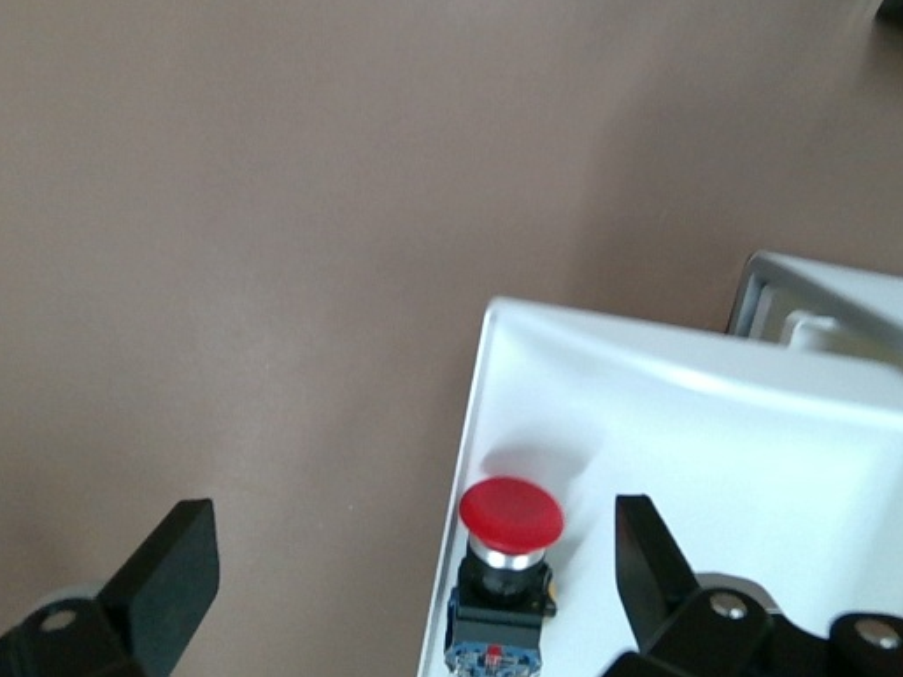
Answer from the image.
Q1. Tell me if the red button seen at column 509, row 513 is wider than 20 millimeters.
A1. yes

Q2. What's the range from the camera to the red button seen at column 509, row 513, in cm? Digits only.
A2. 24.3

